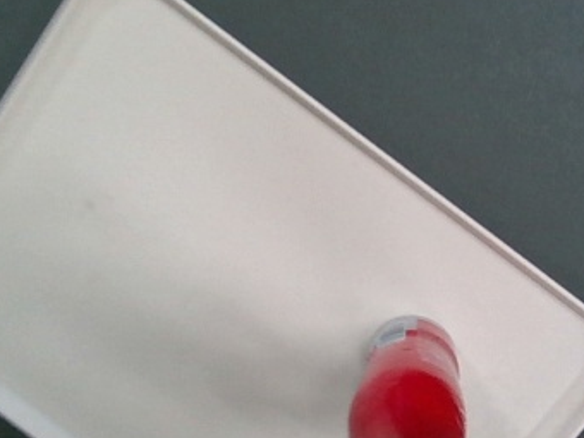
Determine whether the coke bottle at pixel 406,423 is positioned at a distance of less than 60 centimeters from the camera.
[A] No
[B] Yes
[B]
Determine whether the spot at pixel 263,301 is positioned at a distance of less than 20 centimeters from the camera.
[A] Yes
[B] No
[B]
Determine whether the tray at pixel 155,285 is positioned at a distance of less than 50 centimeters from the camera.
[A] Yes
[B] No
[A]
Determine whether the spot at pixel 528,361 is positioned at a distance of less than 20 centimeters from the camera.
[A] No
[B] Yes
[A]
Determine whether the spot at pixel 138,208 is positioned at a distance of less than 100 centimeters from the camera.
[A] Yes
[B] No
[A]
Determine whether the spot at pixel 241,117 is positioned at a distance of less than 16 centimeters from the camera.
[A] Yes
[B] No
[B]
